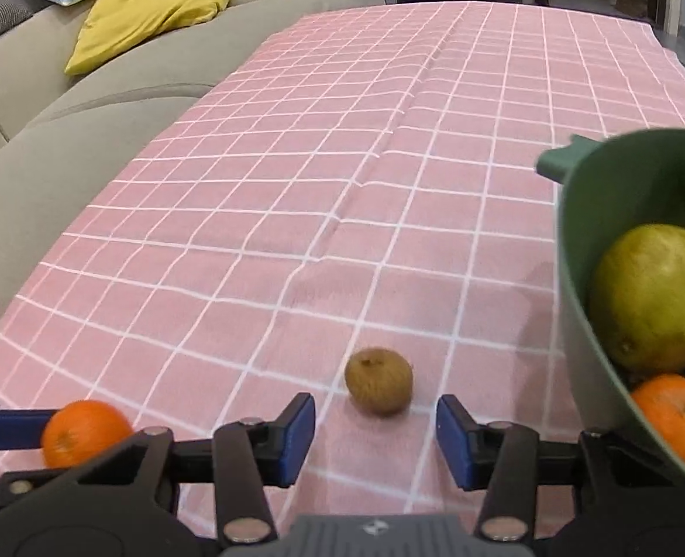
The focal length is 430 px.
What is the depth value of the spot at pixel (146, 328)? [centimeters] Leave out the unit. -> 25
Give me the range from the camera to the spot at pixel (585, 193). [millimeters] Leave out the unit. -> 147
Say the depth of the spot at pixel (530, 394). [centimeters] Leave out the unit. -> 17
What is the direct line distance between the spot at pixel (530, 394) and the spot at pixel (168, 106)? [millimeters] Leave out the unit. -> 619
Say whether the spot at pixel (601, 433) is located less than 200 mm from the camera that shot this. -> Yes
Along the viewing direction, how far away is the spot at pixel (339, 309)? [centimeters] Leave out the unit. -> 23
